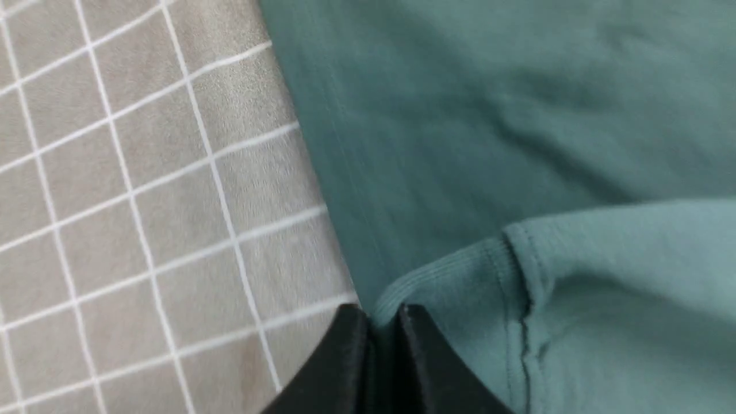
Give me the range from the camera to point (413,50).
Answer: 22.2 centimeters
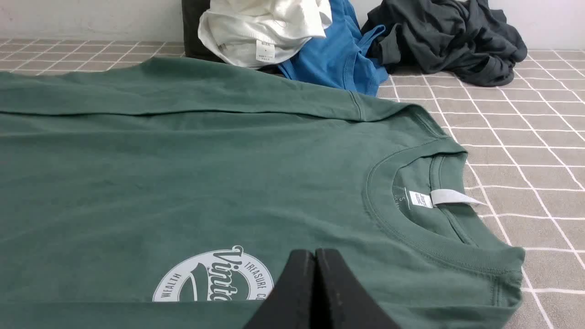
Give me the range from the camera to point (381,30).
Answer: 58.1 centimeters
